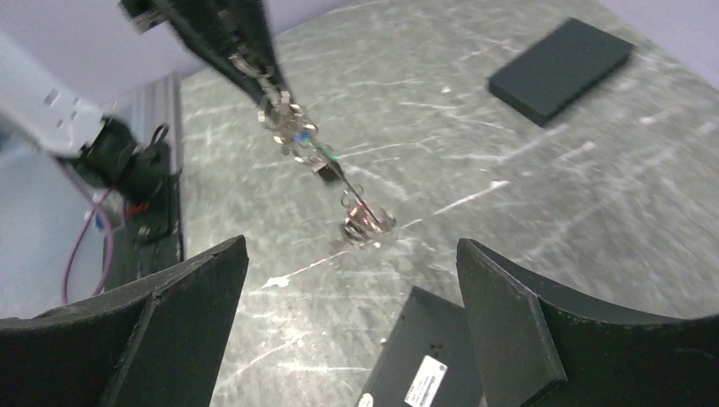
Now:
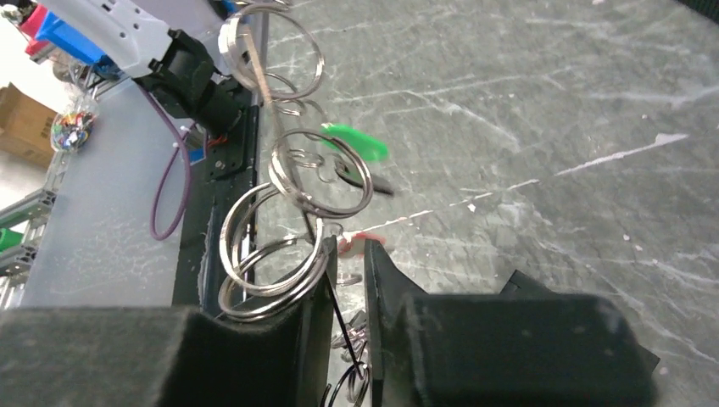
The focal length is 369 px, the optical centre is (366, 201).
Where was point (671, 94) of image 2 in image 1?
[496, 154]
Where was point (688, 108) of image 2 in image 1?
[506, 163]
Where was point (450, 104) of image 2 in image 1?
[352, 166]
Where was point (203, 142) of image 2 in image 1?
[120, 210]
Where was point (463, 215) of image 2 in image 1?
[371, 252]
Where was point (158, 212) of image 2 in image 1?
[70, 284]
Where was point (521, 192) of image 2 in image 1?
[411, 229]
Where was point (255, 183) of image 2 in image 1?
[182, 245]
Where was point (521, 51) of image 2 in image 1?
[400, 125]
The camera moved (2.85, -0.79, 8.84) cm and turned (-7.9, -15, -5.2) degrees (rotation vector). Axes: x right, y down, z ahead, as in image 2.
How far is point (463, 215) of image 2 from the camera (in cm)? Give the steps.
In image 1: (371, 252)
Lens distortion: small
Corrected for the turn = (371, 252) rotated by (7.9, 15, 5.2) degrees = (467, 206)
Parallax in y = 206 - 215 = -9 px, too small to triangulate
Estimated depth: about 34.5 cm
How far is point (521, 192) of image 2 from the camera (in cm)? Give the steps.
In image 1: (411, 229)
Lens distortion: small
Corrected for the turn = (411, 229) rotated by (7.9, 15, 5.2) degrees = (514, 187)
Parallax in x = 514 - 521 = -7 px, too small to triangulate
Estimated depth: about 33.0 cm
